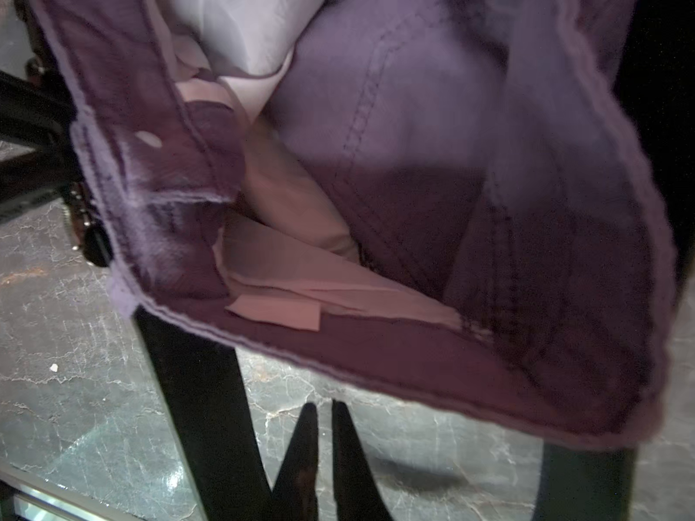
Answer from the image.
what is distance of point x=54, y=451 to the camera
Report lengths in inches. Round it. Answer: 9 inches
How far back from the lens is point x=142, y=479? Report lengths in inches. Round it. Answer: 9 inches
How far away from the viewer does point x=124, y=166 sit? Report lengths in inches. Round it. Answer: 3 inches
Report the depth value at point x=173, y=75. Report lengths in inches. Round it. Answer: 3 inches
